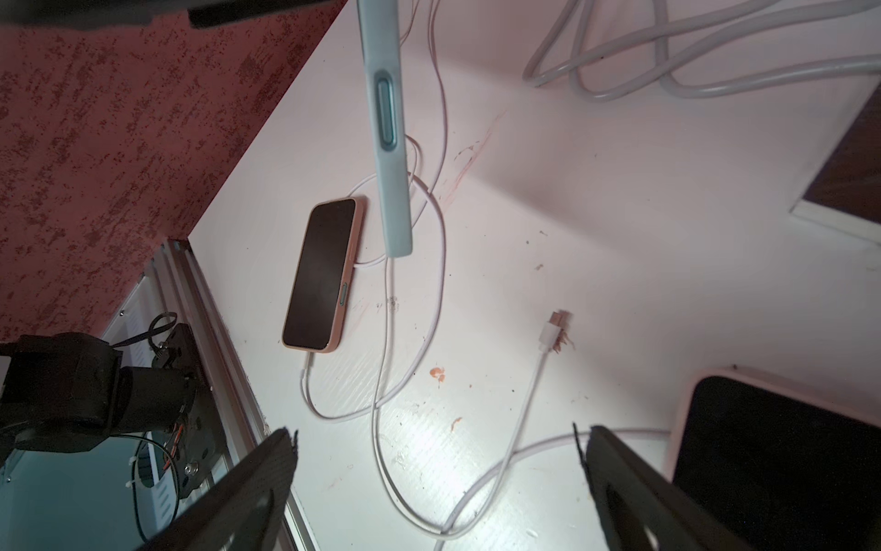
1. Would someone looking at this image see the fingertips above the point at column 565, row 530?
yes
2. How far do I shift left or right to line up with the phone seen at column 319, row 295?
left: 11.6 cm
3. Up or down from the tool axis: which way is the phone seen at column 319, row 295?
down
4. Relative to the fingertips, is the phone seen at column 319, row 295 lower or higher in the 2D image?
higher
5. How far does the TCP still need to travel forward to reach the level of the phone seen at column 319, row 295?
20.0 cm
